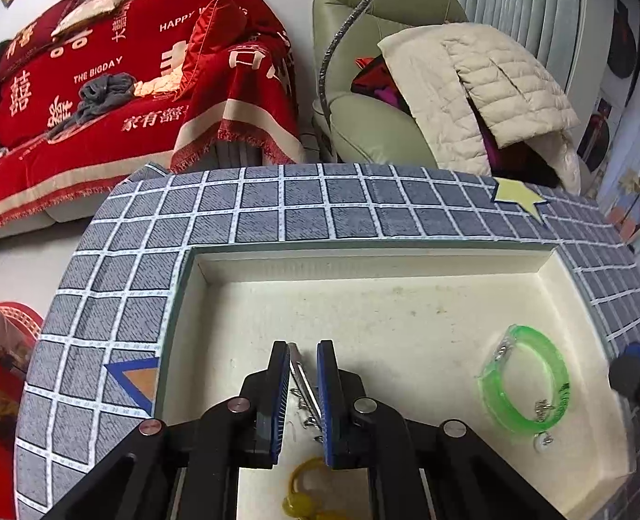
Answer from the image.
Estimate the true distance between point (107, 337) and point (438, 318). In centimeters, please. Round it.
22 cm.
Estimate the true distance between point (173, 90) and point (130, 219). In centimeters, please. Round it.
92 cm.
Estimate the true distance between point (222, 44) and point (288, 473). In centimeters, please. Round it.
102 cm.
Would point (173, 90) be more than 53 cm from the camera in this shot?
Yes.
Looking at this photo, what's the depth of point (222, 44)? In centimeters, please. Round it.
69 cm.
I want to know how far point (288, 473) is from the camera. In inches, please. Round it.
4 in.
